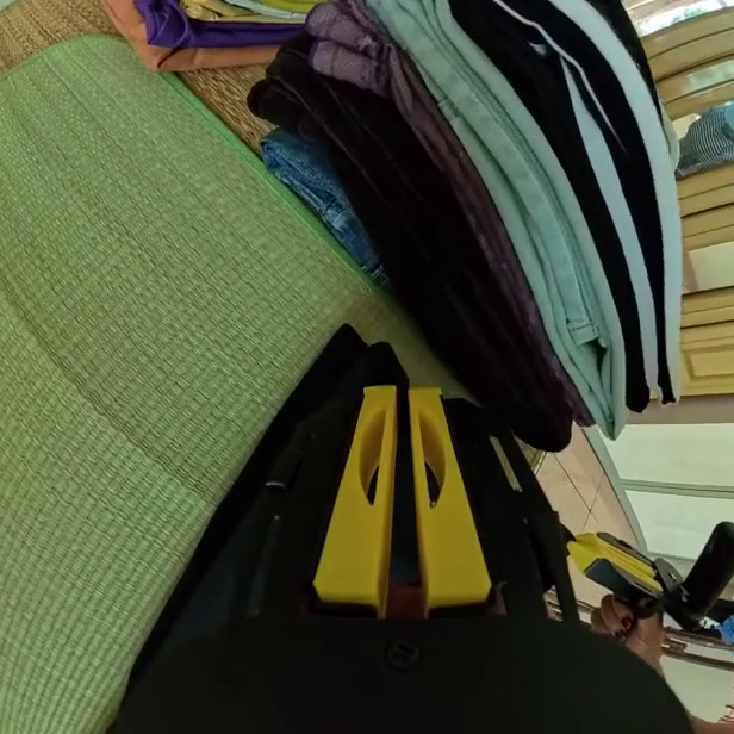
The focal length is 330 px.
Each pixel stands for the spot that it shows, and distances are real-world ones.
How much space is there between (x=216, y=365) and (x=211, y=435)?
0.166ft

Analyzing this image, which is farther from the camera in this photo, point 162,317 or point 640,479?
point 640,479

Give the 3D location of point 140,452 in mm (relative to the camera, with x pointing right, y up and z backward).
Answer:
(-159, -54, -199)

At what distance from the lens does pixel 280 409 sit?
9.88 inches

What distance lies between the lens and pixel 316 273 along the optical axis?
0.918 feet

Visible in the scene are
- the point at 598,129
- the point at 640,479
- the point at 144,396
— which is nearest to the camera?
the point at 598,129

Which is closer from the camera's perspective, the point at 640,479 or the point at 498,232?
the point at 498,232

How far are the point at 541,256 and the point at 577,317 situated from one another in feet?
0.206

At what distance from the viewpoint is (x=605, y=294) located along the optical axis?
19.8 centimetres

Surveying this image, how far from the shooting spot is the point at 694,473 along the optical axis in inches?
44.48

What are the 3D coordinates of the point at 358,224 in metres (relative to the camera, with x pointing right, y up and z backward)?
(-0.009, 0.114, -0.257)

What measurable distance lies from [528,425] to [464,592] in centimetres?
30.2

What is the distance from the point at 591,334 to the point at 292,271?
0.842ft

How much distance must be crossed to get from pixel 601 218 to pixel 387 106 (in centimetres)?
15.4

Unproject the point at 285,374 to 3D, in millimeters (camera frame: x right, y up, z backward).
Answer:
(-63, -5, -257)

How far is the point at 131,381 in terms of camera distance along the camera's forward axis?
0.669ft

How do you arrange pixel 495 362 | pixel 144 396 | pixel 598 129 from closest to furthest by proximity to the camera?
pixel 598 129 < pixel 144 396 < pixel 495 362

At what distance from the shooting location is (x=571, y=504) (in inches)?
58.30

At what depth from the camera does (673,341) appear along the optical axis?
0.185 m

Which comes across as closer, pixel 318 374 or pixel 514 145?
pixel 514 145

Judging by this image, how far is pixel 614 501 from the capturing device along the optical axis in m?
1.763

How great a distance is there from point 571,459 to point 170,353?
183.4 centimetres

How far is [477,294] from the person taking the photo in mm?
249
